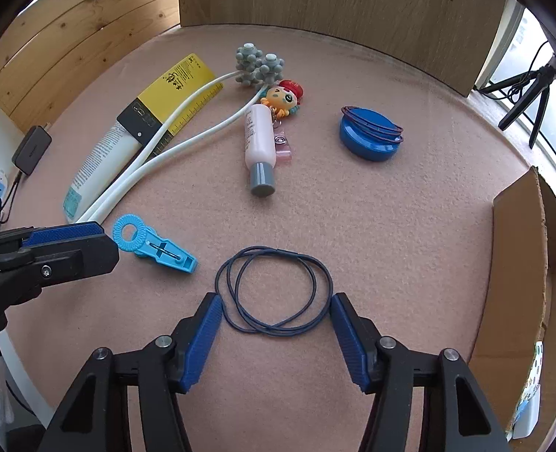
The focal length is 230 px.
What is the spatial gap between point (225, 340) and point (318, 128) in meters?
0.16

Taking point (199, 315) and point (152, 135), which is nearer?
point (199, 315)

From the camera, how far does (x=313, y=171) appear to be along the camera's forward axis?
15.1 cm

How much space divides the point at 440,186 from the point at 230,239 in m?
0.17

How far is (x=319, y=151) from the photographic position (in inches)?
6.22

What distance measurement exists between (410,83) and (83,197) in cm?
35.9

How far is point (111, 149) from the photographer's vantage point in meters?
0.13

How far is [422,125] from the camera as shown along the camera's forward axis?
6.96 inches

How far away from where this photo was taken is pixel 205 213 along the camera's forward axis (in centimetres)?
13.9

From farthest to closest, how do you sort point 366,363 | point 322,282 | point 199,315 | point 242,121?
point 242,121 → point 322,282 → point 199,315 → point 366,363

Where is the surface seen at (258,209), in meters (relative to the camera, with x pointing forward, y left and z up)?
(0.140, 0.012, 0.010)

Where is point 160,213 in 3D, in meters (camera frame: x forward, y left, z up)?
(0.140, 0.079, 0.009)

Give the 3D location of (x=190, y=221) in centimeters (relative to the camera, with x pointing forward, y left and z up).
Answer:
(13.7, 5.5, 0.3)

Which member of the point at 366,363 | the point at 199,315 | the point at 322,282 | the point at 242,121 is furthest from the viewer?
the point at 242,121

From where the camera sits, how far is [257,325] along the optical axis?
0.11 meters

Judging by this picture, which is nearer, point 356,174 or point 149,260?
point 149,260

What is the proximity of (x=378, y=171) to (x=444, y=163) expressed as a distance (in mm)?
79

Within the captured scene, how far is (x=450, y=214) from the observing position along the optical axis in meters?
0.14

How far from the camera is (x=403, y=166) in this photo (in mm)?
155

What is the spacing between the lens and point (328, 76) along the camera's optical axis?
200 mm

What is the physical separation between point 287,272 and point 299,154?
8.4 centimetres

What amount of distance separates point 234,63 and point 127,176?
0.582 feet

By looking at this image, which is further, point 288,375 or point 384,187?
point 384,187
